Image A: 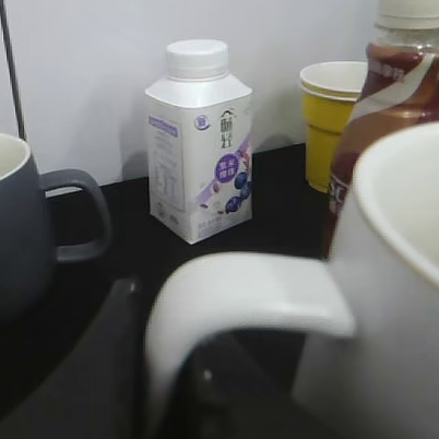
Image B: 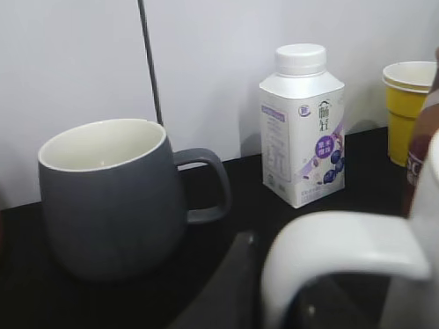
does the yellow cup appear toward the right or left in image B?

Right

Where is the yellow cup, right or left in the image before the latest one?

Right

